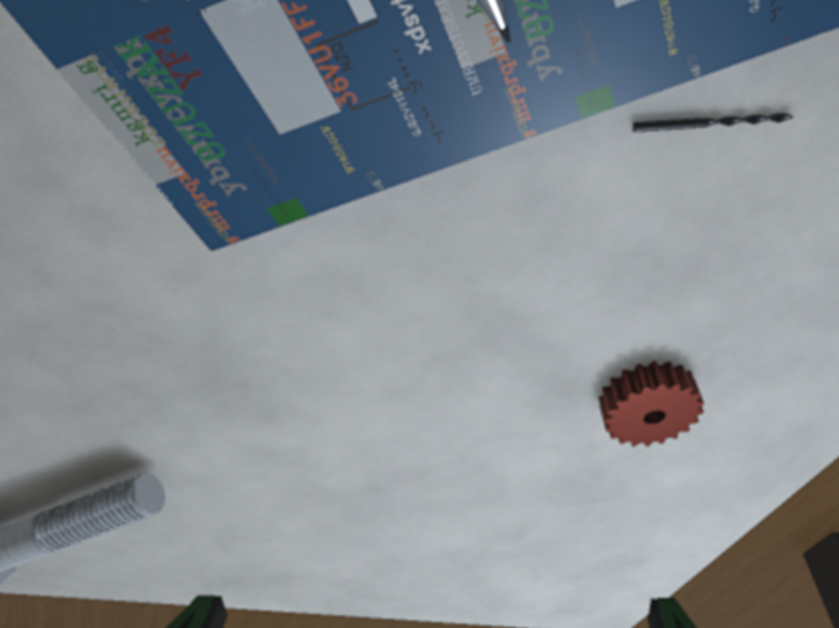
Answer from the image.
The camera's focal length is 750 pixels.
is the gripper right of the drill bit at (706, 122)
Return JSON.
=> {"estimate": false}
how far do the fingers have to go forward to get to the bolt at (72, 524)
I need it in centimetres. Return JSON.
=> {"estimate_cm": 14.9}
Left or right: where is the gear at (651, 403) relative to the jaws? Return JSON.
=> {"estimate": "right"}
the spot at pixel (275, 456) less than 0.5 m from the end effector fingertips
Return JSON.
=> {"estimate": true}
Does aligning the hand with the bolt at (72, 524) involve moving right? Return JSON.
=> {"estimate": false}
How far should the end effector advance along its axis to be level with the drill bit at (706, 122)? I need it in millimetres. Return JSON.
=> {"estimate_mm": 164}
